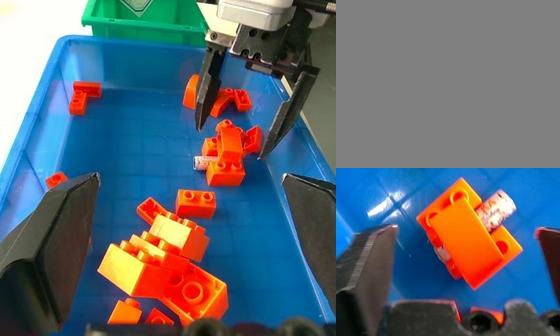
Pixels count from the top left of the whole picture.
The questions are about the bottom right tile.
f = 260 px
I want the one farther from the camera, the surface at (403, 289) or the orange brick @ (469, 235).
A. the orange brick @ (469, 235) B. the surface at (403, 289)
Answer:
B.
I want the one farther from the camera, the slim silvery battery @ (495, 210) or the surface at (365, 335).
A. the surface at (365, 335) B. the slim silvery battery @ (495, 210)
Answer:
B.
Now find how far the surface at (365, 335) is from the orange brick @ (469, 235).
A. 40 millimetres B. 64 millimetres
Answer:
B.
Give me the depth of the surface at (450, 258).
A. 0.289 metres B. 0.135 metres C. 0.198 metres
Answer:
B.
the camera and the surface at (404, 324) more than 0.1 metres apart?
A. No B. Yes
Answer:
A.
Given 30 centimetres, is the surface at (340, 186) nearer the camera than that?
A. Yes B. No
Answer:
A.
